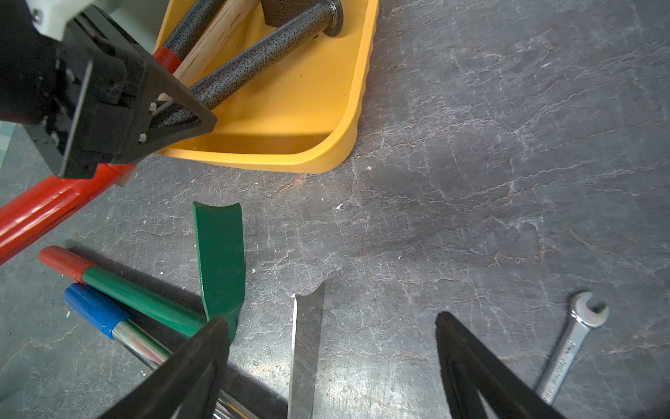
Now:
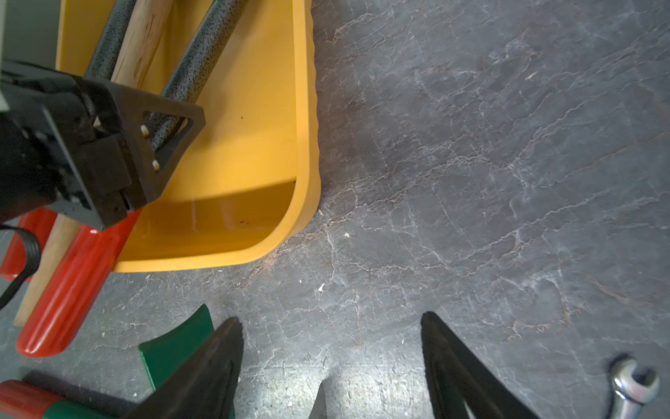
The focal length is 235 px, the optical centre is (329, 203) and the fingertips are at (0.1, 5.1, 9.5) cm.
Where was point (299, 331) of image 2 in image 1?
[313, 238]
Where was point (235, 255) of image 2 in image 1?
[274, 158]
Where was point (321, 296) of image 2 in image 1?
[338, 213]
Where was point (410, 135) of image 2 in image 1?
[438, 97]
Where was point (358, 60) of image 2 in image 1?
[405, 35]
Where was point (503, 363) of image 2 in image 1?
[480, 285]
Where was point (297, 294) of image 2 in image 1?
[317, 209]
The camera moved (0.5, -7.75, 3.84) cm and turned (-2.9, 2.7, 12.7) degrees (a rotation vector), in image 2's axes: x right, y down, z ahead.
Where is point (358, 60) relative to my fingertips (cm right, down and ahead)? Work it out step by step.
Same point in image 1: (405, 35)
Lens distortion: small, but non-square pixels can throw off triangulation
Depth by eye: about 21.3 cm
Right of the camera: about 2.6 cm
Down from the camera: about -12.0 cm
Offset = (right, down, depth) - fingertips = (2.6, -12.0, 21.3) - (0.1, 5.1, 9.5) = (2.5, -17.1, 11.8) cm
Between the fingers? no
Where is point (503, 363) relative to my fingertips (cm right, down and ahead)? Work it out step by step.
Same point in image 1: (480, 285)
Lens distortion: small
Corrected for the turn = (480, 285) rotated by (2.9, -2.7, -12.7) degrees = (475, 237)
Shift in y = 237 - 363 = -126 px
Pixels from centre = 237 - 203 = 34 px
Depth = (focal length * move down - pixels from centre * move ahead) / shift = (235 * (-7.75) - 34 * 3.84) / (-126) = (-1821.25 - 130.56) / (-126) = -1951.81 / (-126) = 15.5 cm
Right of the camera: about 11.5 cm
Down from the camera: about 9.9 cm
Offset = (right, down, depth) - fingertips = (11.5, 9.9, 15.5) - (0.1, 5.1, 9.5) = (11.4, 4.8, 6.0) cm
Between the fingers? no
